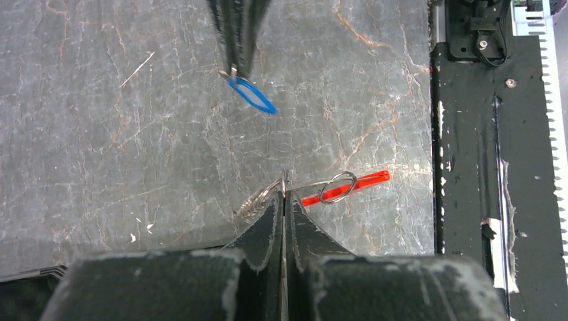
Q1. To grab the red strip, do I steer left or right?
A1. Right

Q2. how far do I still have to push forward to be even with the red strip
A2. 0.114 m

